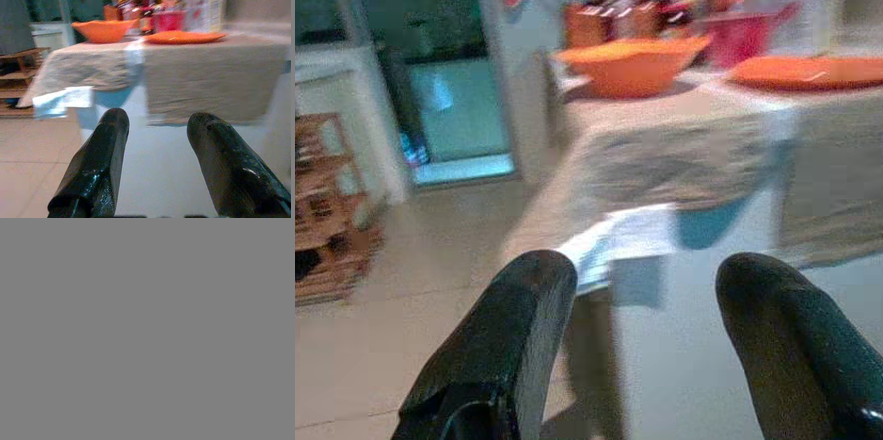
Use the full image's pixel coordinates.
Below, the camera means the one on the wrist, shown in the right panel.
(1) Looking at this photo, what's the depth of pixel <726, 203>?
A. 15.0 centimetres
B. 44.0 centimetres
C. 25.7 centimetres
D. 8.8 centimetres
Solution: B.
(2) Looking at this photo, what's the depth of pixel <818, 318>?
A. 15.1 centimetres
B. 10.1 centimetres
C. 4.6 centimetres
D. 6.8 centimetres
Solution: D.
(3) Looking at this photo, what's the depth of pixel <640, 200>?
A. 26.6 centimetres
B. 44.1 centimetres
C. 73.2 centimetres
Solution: B.
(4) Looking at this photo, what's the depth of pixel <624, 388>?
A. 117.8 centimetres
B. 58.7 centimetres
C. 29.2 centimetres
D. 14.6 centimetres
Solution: B.
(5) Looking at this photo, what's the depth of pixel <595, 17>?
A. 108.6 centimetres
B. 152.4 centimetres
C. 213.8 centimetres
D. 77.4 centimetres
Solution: D.
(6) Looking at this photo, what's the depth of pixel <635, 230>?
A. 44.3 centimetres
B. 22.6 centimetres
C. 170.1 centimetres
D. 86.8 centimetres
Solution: A.
